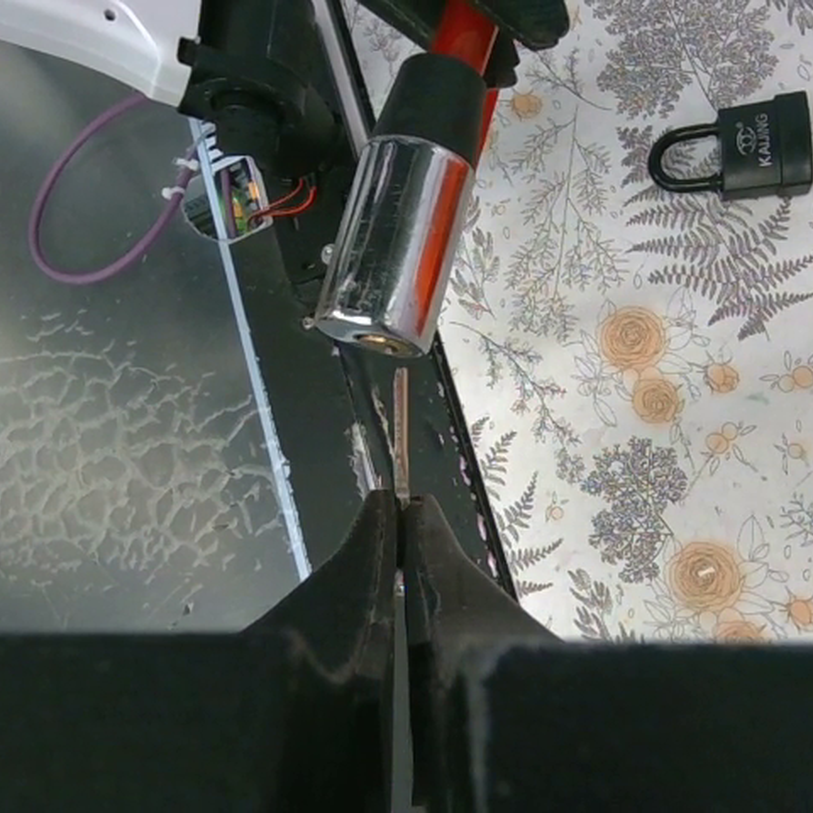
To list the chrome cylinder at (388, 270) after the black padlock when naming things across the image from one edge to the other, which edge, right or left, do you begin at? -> right
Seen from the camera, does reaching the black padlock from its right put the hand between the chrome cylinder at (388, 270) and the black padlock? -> no
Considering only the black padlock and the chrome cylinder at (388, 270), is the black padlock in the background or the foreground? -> the background
